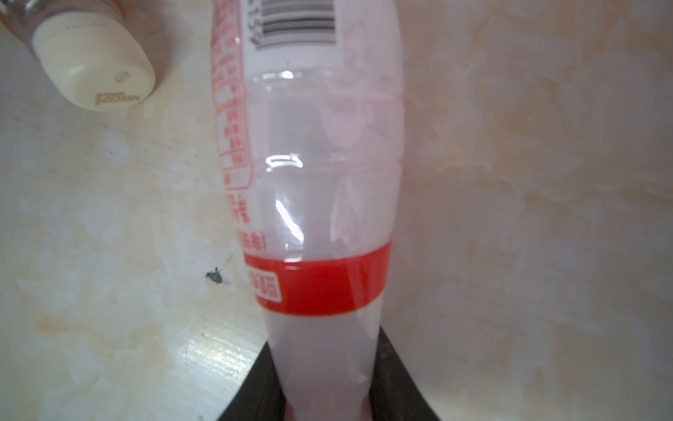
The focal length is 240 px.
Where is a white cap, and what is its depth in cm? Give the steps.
Location: (96, 66)
Edge pixels: (56, 86), (129, 34)
Span in the image = sqrt((129 - 56)^2 + (86 - 34)^2) = 90 px
Physical span: about 3.2 cm
Distance from the camera = focal length * physical span / span in the image = 240 * 3.2 / 90 = 8.5 cm
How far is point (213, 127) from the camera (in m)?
0.108
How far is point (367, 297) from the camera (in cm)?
6.0
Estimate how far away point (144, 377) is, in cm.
10.8
